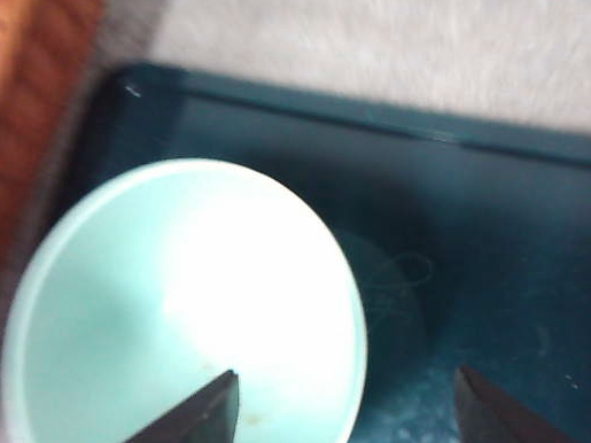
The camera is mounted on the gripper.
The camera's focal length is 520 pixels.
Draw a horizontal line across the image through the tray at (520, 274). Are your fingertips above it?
nope
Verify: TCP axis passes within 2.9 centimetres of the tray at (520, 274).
nope
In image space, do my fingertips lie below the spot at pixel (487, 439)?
nope
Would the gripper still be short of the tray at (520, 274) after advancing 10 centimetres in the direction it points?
nope
